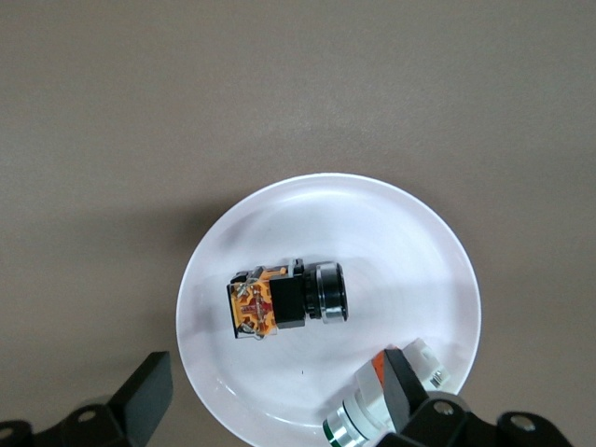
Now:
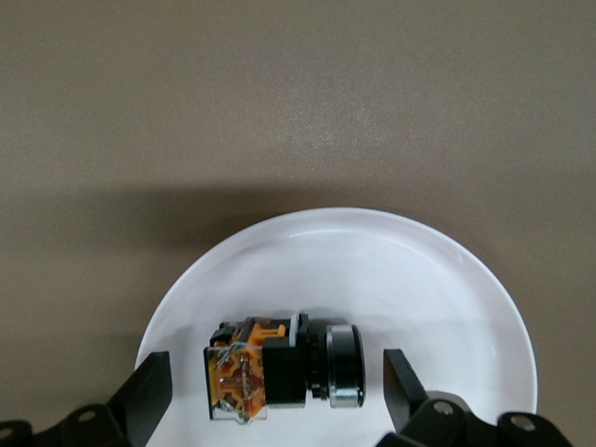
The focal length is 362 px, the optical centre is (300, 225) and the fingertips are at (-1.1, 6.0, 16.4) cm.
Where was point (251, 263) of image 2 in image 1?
[256, 223]
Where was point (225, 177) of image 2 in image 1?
[231, 161]
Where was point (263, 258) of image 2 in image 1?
[265, 219]
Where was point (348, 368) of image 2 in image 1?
[333, 291]
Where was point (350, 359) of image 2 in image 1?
[334, 287]
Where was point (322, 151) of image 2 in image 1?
[303, 135]
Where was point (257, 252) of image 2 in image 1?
[259, 215]
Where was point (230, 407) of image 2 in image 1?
[249, 328]
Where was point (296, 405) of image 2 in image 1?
[298, 323]
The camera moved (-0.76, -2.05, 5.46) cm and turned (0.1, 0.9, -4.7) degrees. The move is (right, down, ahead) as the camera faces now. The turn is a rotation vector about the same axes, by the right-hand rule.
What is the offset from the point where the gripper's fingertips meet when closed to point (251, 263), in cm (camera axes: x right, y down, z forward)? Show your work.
Match in image 1: (256, 223)
Lens distortion: small
With the camera's turn undone = (256, 223) rotated by (-0.1, -0.9, 4.7) degrees = (251, 220)
Disparity in y = 220 − 263 = -43 px
Pixels from centre = 220 − 225 = -5 px
Depth = (focal length × move down − pixels from centre × move ahead) ÷ disparity = (362 × (-2.05) − (-5) × 5.46) ÷ (-43) = (-742.1 − (-27.3)) ÷ (-43) = -714.8 ÷ (-43) = 16.6 cm
Right of the camera = (x − centre x) × depth ÷ focal length = (251 − 300) × 16.6 ÷ 362 = -2.2 cm
Down from the camera = (y − centre y) × depth ÷ focal length = (263 − 225) × 16.6 ÷ 362 = 1.7 cm
Offset = (right, down, depth) − fingertips = (-2.2, 1.7, 16.6) − (-1.1, 6.0, 16.4) = (-1.1, -4.3, 0.2) cm
Between the fingers? no
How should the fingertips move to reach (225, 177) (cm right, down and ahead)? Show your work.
Match in image 1: (231, 161)
Lens distortion: small
With the camera's turn undone = (231, 161) rotated by (-0.1, -0.9, 4.7) degrees = (231, 156)
Disparity in y = 156 − 177 = -21 px
Pixels from centre = 156 − 225 = -69 px
Depth = (focal length × move down − pixels from centre × move ahead) ÷ disparity = (362 × (-2.05) − (-69) × 5.46) ÷ (-21) = (-742.1 − (-376.74)) ÷ (-21) = -365.36 ÷ (-21) = 17.4 cm
Right of the camera = (x − centre x) × depth ÷ focal length = (225 − 300) × 17.4 ÷ 362 = -3.6 cm
Down from the camera = (y − centre y) × depth ÷ focal length = (177 − 225) × 17.4 ÷ 362 = -2.3 cm
Offset = (right, down, depth) − fingertips = (-3.6, -2.3, 17.4) − (-1.1, 6.0, 16.4) = (-2.5, -8.3, 1.0) cm
Between the fingers? no
